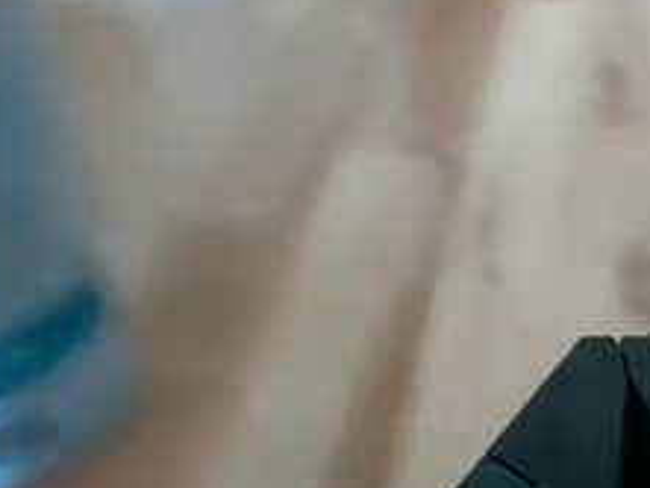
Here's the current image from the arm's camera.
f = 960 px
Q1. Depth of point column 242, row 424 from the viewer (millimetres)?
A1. 258

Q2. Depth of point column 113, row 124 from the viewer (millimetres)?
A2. 373

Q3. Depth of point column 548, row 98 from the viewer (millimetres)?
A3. 375

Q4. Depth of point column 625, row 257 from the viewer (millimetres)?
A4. 298

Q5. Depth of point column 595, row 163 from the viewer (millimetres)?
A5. 339

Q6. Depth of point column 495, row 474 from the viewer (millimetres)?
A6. 71

